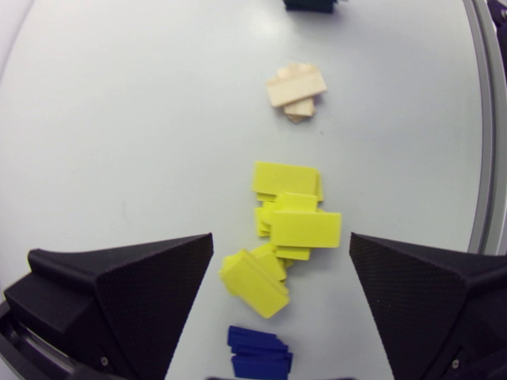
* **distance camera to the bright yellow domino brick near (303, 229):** 15 cm.
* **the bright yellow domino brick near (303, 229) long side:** 4 cm.
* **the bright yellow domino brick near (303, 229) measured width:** 2 cm.
